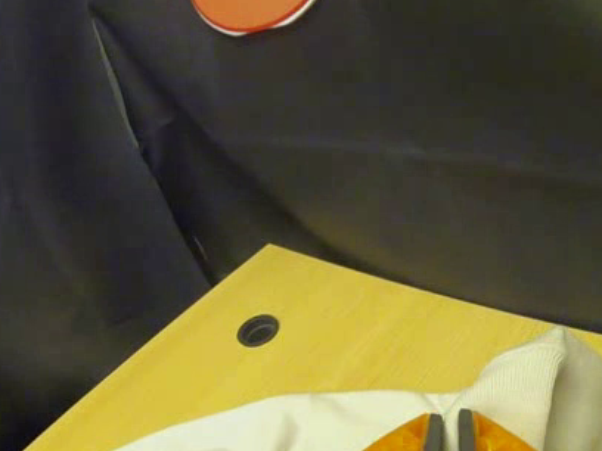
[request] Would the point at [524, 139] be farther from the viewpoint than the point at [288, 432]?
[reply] no
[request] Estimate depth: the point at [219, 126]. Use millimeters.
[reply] about 668 millimeters
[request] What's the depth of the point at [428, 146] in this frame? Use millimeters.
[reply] about 414 millimeters
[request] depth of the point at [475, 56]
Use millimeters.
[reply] about 324 millimeters
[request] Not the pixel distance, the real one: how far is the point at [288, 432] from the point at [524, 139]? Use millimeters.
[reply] about 363 millimeters
